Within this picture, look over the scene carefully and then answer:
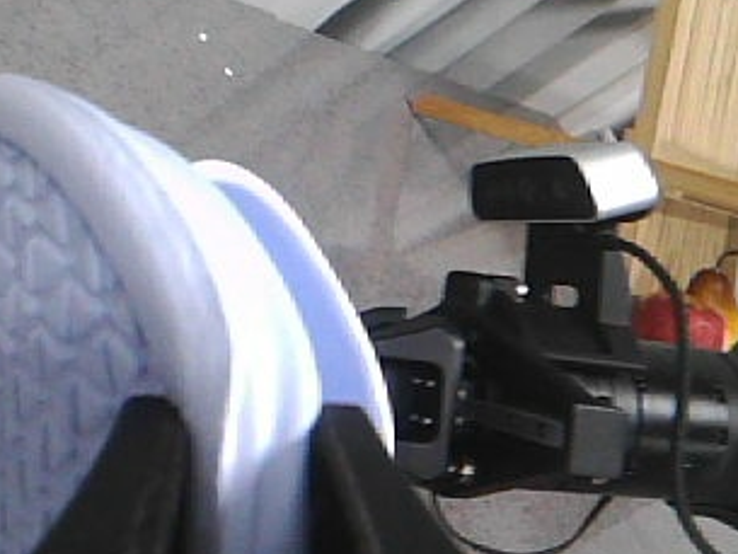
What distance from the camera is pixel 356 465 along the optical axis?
0.333 feet

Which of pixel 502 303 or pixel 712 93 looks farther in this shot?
pixel 712 93

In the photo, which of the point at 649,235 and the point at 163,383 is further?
the point at 649,235

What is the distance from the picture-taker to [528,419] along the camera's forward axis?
1.221 feet

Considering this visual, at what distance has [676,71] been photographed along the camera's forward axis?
1002 mm

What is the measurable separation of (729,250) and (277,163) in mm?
617

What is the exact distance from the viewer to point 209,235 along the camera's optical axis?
111mm

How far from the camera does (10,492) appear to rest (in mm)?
128

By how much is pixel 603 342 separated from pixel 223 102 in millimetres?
352

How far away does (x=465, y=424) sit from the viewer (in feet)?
1.30

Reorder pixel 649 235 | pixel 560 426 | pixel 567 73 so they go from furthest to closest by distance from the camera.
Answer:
pixel 567 73, pixel 649 235, pixel 560 426

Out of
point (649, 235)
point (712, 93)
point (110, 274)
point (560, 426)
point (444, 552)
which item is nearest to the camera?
point (444, 552)

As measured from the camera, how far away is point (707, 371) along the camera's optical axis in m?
0.45

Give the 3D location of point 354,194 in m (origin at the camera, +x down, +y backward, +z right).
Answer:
(-0.055, -0.808, -0.010)

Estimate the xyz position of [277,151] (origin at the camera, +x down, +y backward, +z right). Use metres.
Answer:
(-0.078, -0.739, -0.057)

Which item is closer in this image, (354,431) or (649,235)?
(354,431)

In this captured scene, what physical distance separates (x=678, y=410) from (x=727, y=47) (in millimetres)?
817

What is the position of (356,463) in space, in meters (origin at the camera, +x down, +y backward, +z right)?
(0.015, -0.101, -0.001)

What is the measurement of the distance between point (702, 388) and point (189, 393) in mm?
369

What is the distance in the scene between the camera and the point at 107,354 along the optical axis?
0.11 m

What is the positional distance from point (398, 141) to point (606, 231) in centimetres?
53.1

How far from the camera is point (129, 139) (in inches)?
4.90

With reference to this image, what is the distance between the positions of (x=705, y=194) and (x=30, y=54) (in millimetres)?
579
